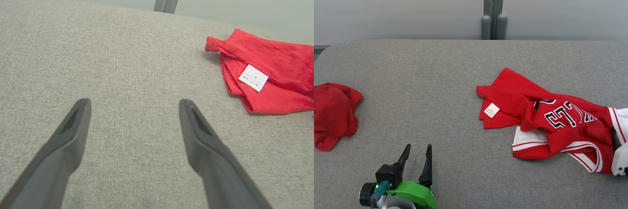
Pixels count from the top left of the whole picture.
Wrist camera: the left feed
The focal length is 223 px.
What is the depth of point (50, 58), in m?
0.243
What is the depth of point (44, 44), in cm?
26.1
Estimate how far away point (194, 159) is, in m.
0.083
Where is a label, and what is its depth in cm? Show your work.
Pixel: (253, 78)
Endpoints: (243, 71), (264, 85)
Apparent size = sqrt((264 - 243)^2 + (85 - 71)^2) = 25 px
Actual size ≈ 2.7 cm
Distance from the camera = focal length * actual size / apparent size = 223 * 2.7 / 25 = 24.1 cm
